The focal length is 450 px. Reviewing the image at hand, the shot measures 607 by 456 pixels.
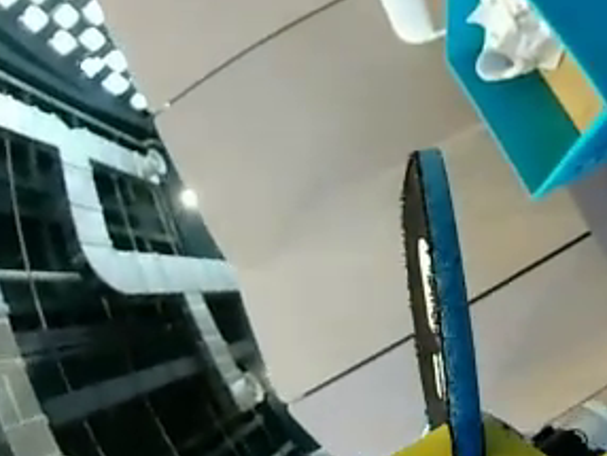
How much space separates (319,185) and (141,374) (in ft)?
14.307

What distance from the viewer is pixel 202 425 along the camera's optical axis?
228.59 inches

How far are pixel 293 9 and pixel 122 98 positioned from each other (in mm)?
4945

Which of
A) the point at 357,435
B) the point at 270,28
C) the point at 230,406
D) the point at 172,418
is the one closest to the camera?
the point at 357,435

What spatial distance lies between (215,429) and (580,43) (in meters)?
6.579

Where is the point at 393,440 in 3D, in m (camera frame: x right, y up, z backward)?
(0.335, -0.899, -1.727)

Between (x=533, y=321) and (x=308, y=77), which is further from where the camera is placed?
(x=308, y=77)

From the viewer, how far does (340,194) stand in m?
1.951

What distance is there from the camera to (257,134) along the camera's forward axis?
6.414 ft

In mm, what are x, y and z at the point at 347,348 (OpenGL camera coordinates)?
(157, -467, -1699)

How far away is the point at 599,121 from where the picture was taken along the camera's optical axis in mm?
325

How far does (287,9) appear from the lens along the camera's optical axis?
183.6cm

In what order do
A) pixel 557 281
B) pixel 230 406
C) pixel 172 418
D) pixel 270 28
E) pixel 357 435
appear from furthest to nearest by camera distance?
pixel 230 406, pixel 172 418, pixel 270 28, pixel 357 435, pixel 557 281

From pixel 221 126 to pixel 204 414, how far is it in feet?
16.744

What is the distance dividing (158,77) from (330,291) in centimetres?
125.2

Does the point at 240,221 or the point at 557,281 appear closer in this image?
the point at 557,281

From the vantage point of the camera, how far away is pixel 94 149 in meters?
5.632

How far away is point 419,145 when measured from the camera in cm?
187.6

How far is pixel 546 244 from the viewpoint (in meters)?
1.513

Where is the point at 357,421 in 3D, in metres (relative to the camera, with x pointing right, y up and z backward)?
(0.184, -0.786, -1.714)

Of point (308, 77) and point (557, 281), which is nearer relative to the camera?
point (557, 281)

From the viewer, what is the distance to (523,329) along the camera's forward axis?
1.556 meters

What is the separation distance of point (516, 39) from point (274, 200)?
153.2 cm
